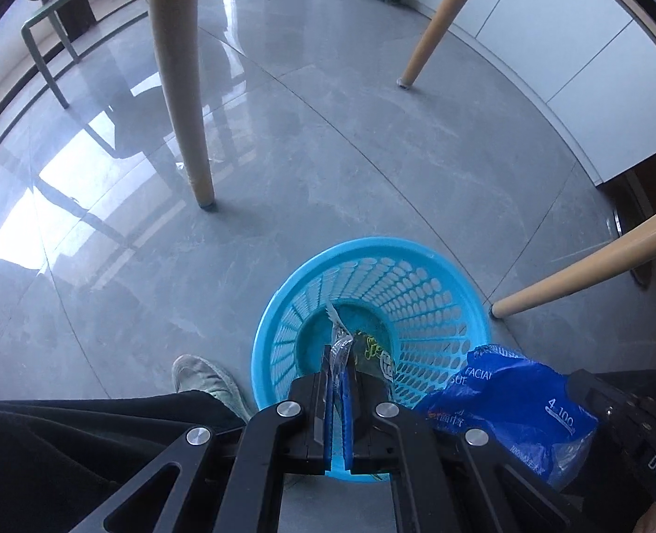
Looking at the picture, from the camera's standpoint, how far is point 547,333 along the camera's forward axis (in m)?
0.575

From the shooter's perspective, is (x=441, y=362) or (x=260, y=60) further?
(x=260, y=60)

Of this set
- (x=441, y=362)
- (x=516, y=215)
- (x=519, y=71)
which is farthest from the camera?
(x=519, y=71)

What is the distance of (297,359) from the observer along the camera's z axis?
50.0cm

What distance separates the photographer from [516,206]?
2.123 feet

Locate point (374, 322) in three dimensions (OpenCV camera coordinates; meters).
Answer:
(0.088, 0.105, 0.530)

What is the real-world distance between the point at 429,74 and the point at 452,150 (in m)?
0.327

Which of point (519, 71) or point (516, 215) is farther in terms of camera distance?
point (519, 71)

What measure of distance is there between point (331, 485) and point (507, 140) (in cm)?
103.7

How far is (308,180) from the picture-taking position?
1.931 feet

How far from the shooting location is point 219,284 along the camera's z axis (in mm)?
519

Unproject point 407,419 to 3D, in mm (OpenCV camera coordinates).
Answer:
(23, 43, 71)

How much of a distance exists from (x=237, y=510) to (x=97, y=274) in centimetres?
67.3

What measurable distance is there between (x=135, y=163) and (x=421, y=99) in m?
0.779

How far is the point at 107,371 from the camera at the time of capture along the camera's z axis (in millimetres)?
447

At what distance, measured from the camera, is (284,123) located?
62.0 cm

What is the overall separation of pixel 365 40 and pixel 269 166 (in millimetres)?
624

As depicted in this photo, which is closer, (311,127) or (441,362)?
(441,362)

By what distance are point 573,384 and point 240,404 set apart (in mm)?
478

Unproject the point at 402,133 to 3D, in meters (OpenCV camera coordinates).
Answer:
(0.183, -0.336, 0.650)

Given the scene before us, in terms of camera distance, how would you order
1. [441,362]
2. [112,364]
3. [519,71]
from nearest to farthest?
[441,362] → [112,364] → [519,71]

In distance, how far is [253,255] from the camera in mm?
539

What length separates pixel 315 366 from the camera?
0.506 metres
